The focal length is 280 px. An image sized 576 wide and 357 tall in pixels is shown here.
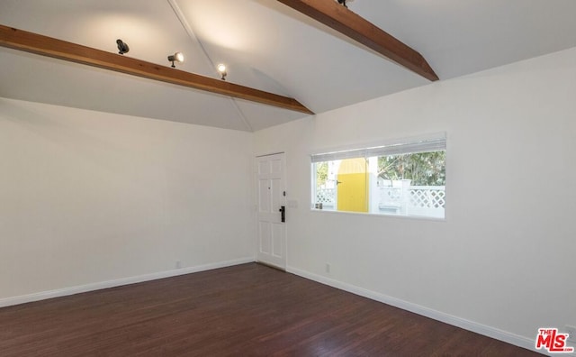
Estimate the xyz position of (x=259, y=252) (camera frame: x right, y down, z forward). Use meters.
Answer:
(-0.56, 1.48, 5.66)

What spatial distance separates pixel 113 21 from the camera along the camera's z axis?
10.2ft

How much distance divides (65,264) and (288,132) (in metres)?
3.86

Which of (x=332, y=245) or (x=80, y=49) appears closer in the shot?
(x=80, y=49)

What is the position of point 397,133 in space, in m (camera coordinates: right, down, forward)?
(1.34, -0.55, 3.48)

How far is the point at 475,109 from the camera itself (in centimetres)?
286

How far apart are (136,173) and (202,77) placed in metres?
2.08

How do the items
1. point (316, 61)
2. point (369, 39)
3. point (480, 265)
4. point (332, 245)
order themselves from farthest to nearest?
point (332, 245), point (316, 61), point (480, 265), point (369, 39)

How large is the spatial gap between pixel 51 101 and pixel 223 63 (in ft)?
7.80

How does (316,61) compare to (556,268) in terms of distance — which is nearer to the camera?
(556,268)

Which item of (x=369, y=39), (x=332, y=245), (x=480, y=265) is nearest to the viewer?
(x=369, y=39)

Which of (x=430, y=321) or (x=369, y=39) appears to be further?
(x=430, y=321)

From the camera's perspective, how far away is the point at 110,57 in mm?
2900

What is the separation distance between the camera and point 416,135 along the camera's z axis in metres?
3.30

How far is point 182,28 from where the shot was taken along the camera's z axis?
3.44 m

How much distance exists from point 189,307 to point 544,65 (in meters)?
4.41

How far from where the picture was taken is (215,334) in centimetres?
285

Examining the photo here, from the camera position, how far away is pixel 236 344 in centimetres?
264

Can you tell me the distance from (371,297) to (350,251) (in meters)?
0.63

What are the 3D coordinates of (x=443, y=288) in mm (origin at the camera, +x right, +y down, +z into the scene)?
(1665, 1173, 3051)

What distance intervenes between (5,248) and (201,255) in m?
2.58

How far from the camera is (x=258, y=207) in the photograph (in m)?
5.72

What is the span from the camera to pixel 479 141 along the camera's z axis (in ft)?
9.29
